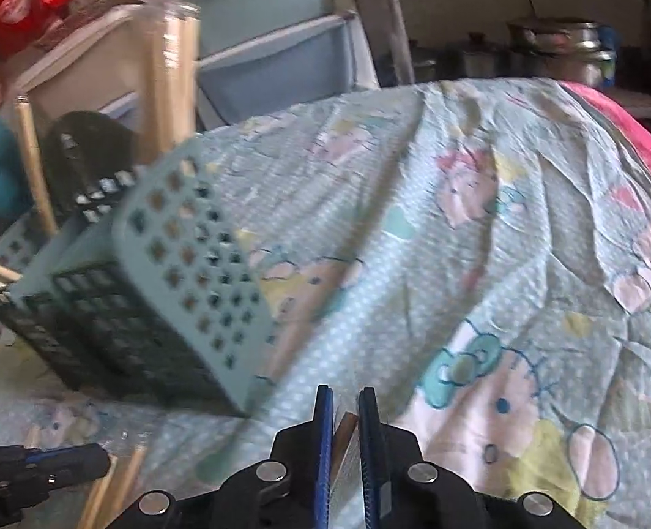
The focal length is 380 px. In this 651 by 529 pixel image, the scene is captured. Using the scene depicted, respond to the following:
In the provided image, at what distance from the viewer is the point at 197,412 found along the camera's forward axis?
0.607 ft

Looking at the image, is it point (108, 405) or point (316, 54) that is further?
point (316, 54)

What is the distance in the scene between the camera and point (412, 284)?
0.213 meters

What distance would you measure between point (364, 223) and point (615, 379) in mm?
191

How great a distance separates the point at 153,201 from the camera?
132 mm

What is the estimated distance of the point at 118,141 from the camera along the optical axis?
0.549 ft

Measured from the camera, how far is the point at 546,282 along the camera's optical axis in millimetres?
181

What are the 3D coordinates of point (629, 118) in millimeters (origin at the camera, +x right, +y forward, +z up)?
(350, 309, 186)

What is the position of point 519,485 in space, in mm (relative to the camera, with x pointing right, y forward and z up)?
(76, 114, -85)

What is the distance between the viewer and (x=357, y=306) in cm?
20.6

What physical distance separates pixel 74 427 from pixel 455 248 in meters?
0.286

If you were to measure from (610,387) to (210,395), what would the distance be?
0.646 ft

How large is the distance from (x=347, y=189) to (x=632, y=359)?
245 mm

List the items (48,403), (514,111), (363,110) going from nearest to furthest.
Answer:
(48,403), (514,111), (363,110)

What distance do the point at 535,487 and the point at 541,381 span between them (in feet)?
0.161

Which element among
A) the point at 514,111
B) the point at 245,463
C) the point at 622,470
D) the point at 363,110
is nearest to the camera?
the point at 622,470

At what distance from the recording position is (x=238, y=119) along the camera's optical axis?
2.258ft

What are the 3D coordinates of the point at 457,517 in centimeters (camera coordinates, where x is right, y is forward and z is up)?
(2.5, 5.6, -4.7)

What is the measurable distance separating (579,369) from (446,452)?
0.240ft

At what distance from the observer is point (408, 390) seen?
162 mm

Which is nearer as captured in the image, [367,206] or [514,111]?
[367,206]

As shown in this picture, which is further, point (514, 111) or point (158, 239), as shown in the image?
point (514, 111)

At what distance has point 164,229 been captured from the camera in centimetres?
13.8
